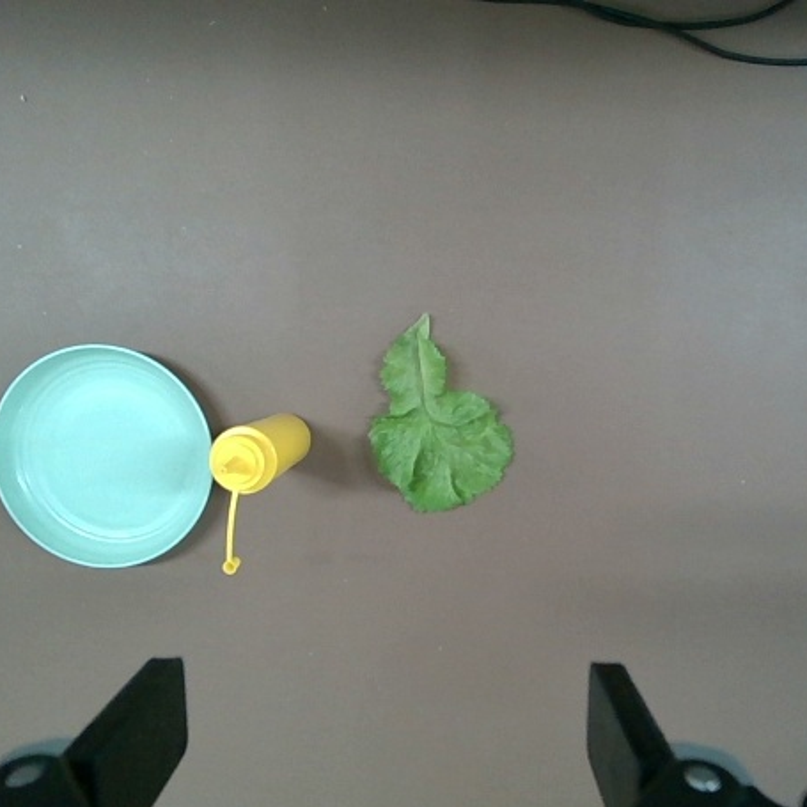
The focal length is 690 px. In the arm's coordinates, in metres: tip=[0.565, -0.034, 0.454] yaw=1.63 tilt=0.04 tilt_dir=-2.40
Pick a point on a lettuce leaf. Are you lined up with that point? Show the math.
Lettuce leaf: at (440, 442)
Spot straight below the gripper: (434, 453)
Gap right in the picture ≈ 0.006 m
Gap up in the picture ≈ 0.010 m
Picture right, in the arm's axes = (cos(yaw), sin(yaw)) = (cos(1.63), sin(1.63)) = (-0.059, 0.998)
Picture up, in the arm's axes = (-sin(yaw), cos(yaw)) = (-0.998, -0.059)
Move = gap right · picture right + gap up · picture up = 0.006 · (-0.059, 0.998) + 0.010 · (-0.998, -0.059) = (-0.010, 0.005) m
Target = tip + move = (0.565, -0.034) + (-0.010, 0.005) = (0.555, -0.029) m
Length of the move = √((-0.010)² + 0.005²) = 0.011 m
Lined up (within 0.02 m)? 0.011 < 0.02, so yes
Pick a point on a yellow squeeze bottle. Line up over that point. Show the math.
Yellow squeeze bottle: at (250, 453)
Spot straight below the gripper: (434, 453)
Gap right in the picture ≈ -0.121 m
Gap up in the picture ≈ 0.019 m
Picture right, in the arm's axes = (cos(yaw), sin(yaw)) = (cos(1.63), sin(1.63)) = (-0.059, 0.998)
Picture up, in the arm's axes = (-sin(yaw), cos(yaw)) = (-0.998, -0.059)
Move = gap right · picture right + gap up · picture up = -0.121 · (-0.059, 0.998) + 0.019 · (-0.998, -0.059) = (-0.012, -0.122) m
Target = tip + move = (0.565, -0.034) + (-0.012, -0.122) = (0.553, -0.156) m
Length of the move = √((-0.012)² + (-0.122)²) = 0.123 m
Lined up to begin with (within 0.02 m)? 0.123 ≥ 0.02, so no
